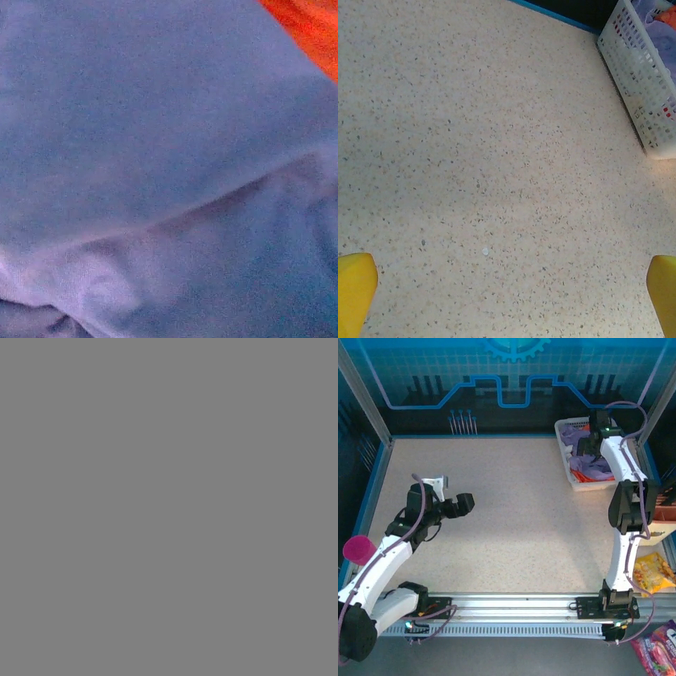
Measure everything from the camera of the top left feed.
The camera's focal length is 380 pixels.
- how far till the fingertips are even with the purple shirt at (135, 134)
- About 47 millimetres.
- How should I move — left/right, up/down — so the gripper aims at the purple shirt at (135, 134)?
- It needs 8 millimetres to the left and 30 millimetres up.
